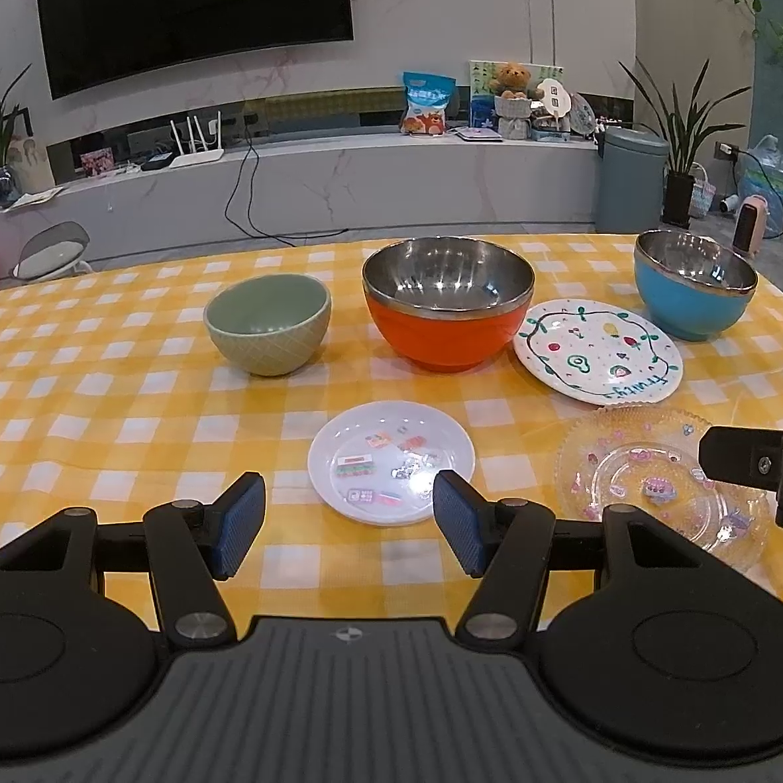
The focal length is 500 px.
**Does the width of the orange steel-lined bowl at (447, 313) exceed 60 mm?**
yep

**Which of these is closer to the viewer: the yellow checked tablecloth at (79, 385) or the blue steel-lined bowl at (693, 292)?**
blue steel-lined bowl

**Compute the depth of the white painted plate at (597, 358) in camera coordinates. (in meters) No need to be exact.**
0.36

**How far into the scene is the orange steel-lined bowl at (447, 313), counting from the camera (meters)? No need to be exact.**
0.31

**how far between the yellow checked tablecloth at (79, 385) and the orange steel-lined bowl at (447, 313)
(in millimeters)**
312

